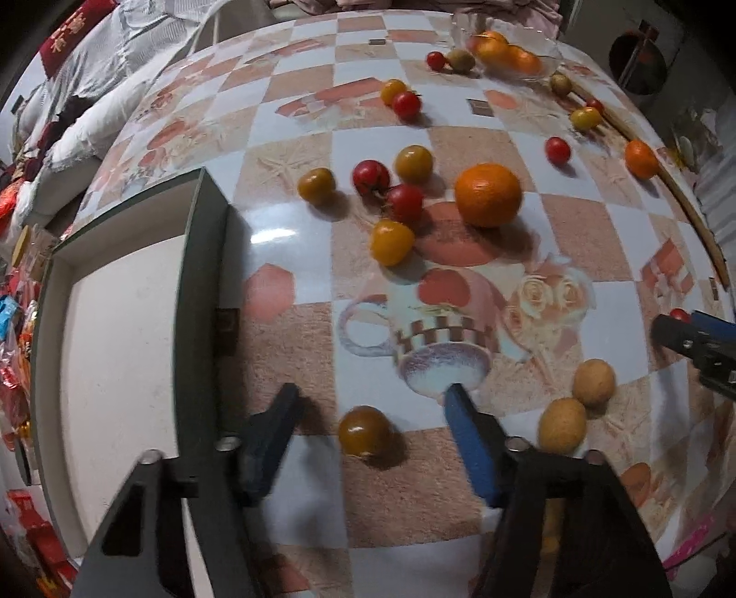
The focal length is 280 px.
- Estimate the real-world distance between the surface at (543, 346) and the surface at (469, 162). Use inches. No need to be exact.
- 5 in
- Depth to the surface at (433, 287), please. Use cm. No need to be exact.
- The depth is 14 cm.
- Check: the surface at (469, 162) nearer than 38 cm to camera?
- Yes.
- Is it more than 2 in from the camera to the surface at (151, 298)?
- Yes.
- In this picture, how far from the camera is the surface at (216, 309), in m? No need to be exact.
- Its depth is about 0.14 m.
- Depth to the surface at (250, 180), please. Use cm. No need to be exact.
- 16 cm.
